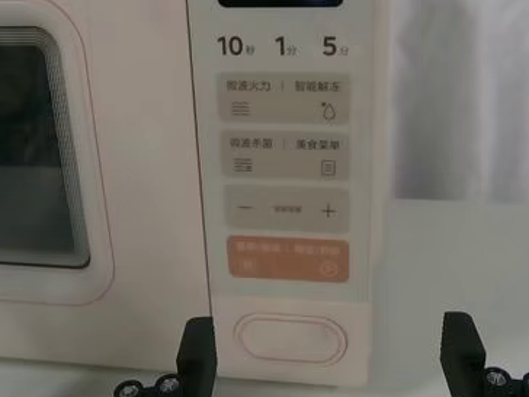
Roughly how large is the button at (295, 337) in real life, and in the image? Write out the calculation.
Real size ≈ 5.8 cm
Endpoints: (235, 333), (347, 342)
Size in pixels = √((347 - 235)² + (342 - 333)²) = 112 px
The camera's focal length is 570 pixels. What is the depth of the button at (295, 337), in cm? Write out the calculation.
Distance = focal length × real size / size in pixels = 570 × 5.8 / 112 = 29.5 cm
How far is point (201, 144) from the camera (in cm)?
26.5
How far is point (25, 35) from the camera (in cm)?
26.1
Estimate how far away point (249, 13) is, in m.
0.242
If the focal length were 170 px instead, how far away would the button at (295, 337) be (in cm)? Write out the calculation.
Distance = focal length × real size / size in pixels = 170 × 5.8 / 112 = 8.8 cm
